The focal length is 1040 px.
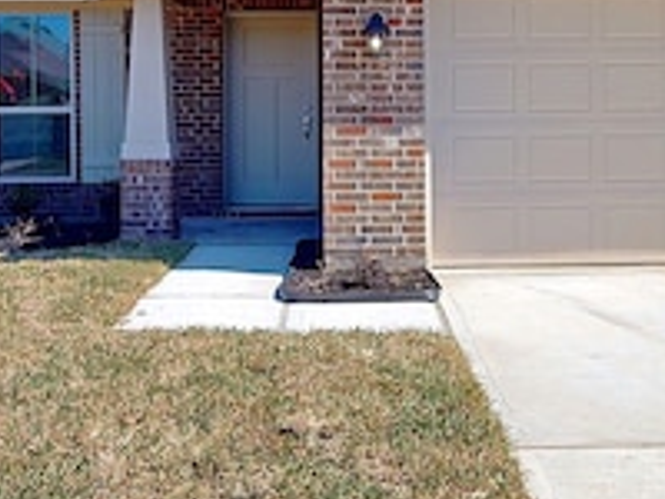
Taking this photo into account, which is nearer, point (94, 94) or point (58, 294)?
point (58, 294)

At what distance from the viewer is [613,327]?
637 cm

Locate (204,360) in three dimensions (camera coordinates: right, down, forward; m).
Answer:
(-0.66, 0.56, 5.61)

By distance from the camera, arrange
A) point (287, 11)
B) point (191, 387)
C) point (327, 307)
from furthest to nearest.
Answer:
point (287, 11), point (327, 307), point (191, 387)

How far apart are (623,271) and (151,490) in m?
5.20

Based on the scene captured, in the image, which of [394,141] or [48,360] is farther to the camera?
[394,141]

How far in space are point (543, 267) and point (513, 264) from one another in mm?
239

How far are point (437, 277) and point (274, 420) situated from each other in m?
3.58

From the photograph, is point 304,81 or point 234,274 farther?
point 304,81

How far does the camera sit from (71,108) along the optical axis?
11567 millimetres

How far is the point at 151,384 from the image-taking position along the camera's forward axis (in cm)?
523

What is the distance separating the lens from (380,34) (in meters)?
7.54

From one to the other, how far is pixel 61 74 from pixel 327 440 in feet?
27.1

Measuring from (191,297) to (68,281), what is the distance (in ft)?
4.00

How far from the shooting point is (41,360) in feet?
18.8

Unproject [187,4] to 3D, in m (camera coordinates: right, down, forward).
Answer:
(-1.55, -2.65, 11.13)

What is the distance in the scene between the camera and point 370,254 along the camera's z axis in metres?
7.88

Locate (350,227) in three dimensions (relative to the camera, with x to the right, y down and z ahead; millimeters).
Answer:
(146, -177, 7844)

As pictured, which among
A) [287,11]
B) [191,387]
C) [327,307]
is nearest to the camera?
[191,387]

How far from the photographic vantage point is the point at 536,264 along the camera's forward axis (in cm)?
823

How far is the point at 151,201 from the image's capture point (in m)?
10.2

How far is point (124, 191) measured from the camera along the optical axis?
10.3m

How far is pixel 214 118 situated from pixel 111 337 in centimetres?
546
